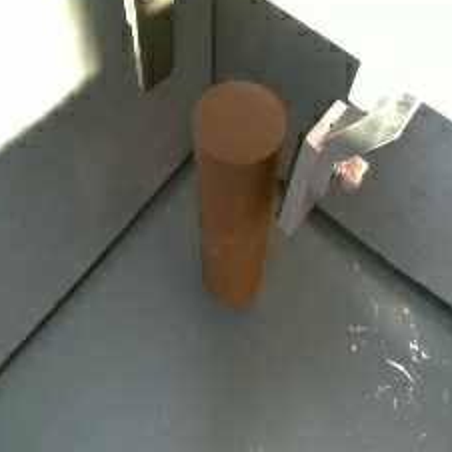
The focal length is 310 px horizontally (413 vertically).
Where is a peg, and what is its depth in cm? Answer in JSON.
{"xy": [233, 191], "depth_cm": 13.3}
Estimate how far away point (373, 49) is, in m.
0.07
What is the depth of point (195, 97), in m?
0.26
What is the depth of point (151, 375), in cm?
18.4
